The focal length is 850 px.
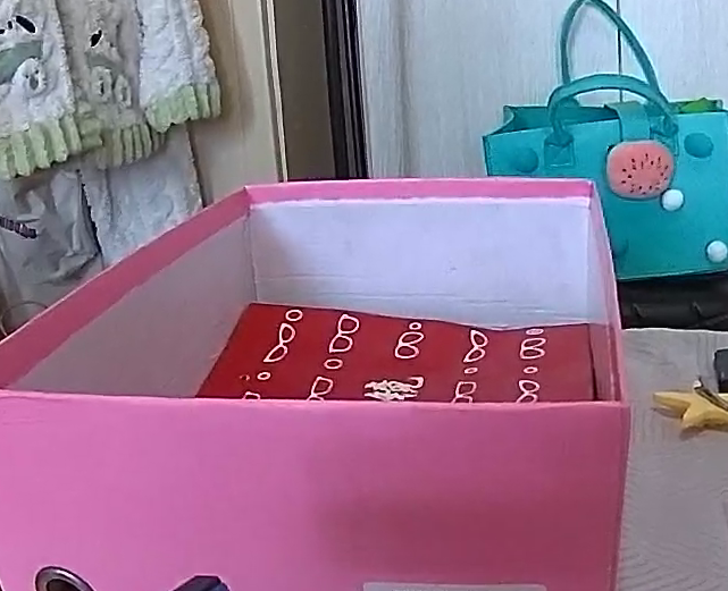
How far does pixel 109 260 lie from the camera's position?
1.35 meters

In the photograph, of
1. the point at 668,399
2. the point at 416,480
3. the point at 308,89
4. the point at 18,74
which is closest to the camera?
the point at 416,480

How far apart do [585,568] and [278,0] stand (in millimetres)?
1250

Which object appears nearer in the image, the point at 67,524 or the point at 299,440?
the point at 299,440

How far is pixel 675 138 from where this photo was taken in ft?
3.09

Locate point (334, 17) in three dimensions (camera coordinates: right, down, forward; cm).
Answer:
(-5.1, -40.7, 119.8)

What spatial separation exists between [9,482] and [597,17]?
1.04 m

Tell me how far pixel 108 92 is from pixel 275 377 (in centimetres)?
80.7

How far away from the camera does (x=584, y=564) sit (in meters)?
0.21

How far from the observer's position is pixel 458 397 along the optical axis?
16.04 inches

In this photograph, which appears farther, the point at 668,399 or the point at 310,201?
the point at 310,201

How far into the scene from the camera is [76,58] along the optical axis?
1070 millimetres

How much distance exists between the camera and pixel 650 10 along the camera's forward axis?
1066 mm

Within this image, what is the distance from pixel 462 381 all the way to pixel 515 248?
0.312 feet

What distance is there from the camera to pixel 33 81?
0.99 meters

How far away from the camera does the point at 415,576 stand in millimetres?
218

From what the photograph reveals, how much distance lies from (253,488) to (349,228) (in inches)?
11.47

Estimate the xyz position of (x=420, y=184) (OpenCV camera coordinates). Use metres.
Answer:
(0.032, -0.064, 0.483)

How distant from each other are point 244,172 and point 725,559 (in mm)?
1171

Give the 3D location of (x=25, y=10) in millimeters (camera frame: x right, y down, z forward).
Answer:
(-430, -360, 963)

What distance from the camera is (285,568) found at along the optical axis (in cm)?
22.7

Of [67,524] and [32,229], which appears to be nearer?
[67,524]

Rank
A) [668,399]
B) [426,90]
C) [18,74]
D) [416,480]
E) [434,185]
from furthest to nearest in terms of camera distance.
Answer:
[426,90] > [18,74] > [434,185] > [668,399] > [416,480]
